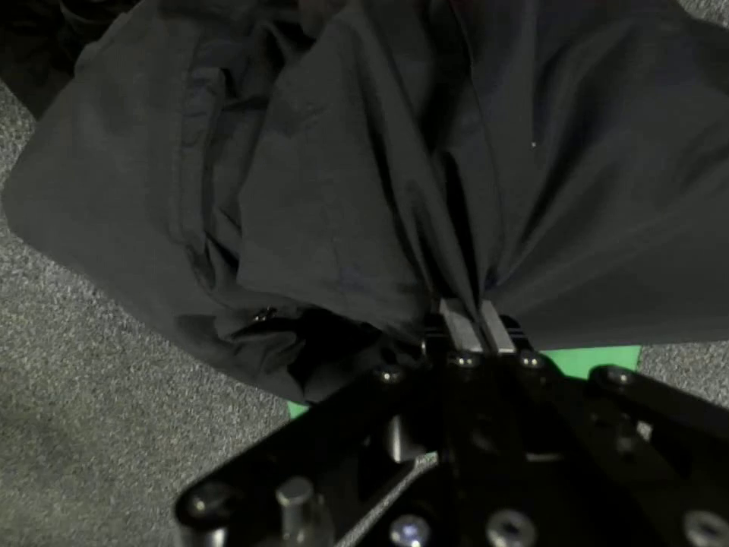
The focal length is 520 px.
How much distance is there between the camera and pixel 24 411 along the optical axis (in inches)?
54.20

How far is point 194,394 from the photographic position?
1.301 m

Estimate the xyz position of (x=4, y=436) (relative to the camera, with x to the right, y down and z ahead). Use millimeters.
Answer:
(-980, 445, 1426)

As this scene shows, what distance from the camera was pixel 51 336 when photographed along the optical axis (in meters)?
1.253

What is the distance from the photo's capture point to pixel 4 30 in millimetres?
850

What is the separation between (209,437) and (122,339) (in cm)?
34.5

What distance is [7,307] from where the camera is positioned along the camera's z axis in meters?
1.226

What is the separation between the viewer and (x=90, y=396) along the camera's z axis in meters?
1.333

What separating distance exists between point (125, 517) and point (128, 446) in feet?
0.990

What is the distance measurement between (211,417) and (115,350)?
0.941ft

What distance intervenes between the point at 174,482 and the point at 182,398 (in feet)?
1.038

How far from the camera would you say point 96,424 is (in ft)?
4.521

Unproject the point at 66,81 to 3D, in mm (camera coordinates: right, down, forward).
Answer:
(-468, -302, 821)

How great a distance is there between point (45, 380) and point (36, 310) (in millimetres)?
212

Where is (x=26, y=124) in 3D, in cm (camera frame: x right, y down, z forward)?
(-65.8, -29.1, 101.8)

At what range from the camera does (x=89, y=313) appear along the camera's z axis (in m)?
1.215

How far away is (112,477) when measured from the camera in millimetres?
1468

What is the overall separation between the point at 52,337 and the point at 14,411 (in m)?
0.300
